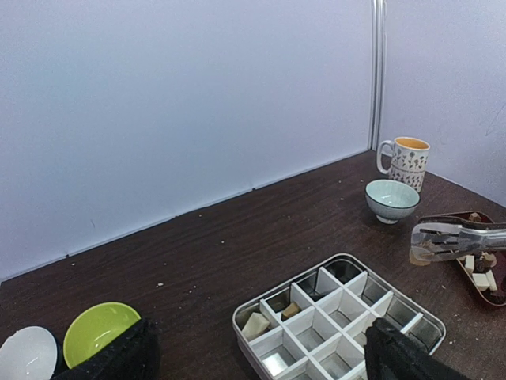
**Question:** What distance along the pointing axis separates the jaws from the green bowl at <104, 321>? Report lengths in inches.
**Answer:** 5.1

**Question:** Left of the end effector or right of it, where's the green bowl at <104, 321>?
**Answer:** left

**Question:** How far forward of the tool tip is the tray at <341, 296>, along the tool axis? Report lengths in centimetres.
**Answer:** 16.7

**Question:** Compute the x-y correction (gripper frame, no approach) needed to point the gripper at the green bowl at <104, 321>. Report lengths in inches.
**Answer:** left 8.2 and down 7.1

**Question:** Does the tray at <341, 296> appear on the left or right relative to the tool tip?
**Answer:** right

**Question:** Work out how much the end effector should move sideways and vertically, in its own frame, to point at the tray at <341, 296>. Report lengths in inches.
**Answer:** right 3.9 and down 6.0

